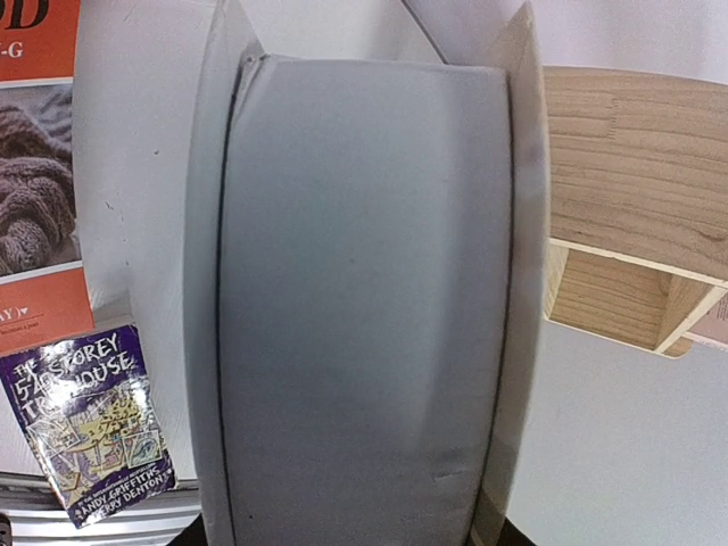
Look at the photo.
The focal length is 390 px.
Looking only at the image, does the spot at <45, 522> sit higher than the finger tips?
No.
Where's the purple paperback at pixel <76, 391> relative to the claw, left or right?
Looks like left.
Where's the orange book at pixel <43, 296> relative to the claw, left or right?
Looks like left.
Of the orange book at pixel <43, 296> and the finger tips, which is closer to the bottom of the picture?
The finger tips are closer to the bottom edge than the orange book at pixel <43, 296>.
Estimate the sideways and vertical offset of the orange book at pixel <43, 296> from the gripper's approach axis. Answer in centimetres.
Shift 22.2 centimetres left and 2.3 centimetres down.
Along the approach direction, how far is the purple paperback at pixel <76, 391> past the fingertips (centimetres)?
Estimated 12.7 centimetres.
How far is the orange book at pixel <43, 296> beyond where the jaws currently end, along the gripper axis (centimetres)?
Still 12.3 centimetres.
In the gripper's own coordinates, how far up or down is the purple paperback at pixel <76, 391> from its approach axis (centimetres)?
Go 11.9 centimetres down.
